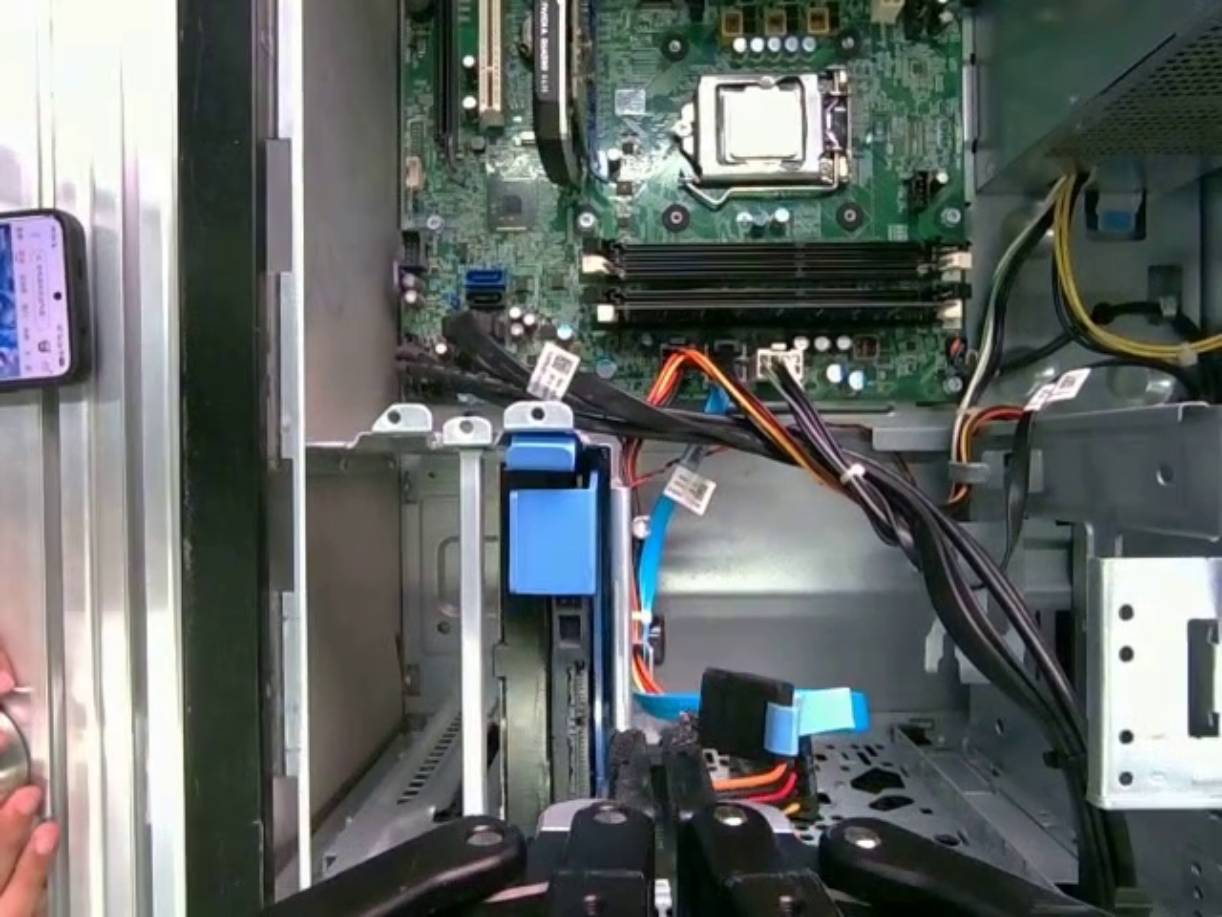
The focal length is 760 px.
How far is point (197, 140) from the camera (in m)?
0.171
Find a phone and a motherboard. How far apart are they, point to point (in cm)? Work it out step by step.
Phone: pixel (44, 281), depth ≈ 33.7 cm
Motherboard: pixel (642, 180), depth ≈ 32.6 cm
Offset in the image plane ≈ 27.2 cm
Depth offset = 33.7 - 32.6 = 1.1 cm
Straight-line distance = √(offset in the image plane² + depth offset²) = √(27.2² + 1.1²) = 27.2 cm
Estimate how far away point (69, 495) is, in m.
0.351
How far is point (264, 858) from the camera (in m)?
0.174
